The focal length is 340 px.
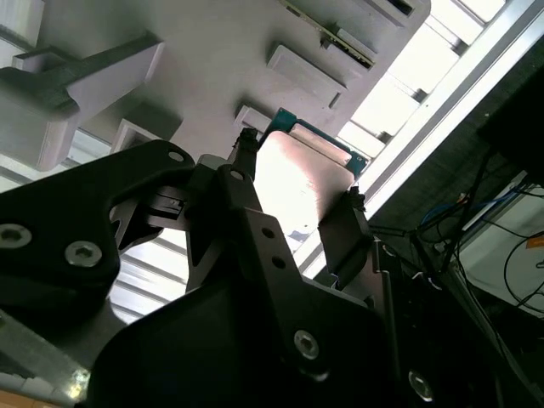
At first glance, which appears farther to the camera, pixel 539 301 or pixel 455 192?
pixel 539 301

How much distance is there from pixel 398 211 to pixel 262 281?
1.33 metres

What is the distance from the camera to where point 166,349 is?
0.06 metres

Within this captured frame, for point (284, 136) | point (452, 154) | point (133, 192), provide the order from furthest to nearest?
point (452, 154)
point (284, 136)
point (133, 192)

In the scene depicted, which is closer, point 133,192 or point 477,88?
point 133,192

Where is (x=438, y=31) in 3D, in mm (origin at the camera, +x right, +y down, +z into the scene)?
(115, -117, 229)

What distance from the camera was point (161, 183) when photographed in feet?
0.32

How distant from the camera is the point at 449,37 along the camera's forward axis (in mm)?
231

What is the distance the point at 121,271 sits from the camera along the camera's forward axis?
0.36 meters

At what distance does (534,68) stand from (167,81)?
3.966ft

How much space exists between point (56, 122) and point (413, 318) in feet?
0.43

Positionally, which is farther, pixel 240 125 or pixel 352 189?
pixel 240 125

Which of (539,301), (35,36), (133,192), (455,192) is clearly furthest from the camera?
(539,301)

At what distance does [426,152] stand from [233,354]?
0.859 ft

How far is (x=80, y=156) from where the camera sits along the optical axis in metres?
0.29

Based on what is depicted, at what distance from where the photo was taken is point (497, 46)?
0.23 metres

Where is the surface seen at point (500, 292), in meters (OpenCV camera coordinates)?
(0.927, 0.365, 1.346)

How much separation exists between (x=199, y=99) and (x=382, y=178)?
165 mm

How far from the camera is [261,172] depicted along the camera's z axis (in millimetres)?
142

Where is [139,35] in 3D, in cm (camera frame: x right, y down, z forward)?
(-8.9, -11.5, 22.9)

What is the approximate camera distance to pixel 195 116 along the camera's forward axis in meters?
0.26

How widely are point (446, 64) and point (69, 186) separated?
0.26 metres

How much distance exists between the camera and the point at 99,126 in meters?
0.27
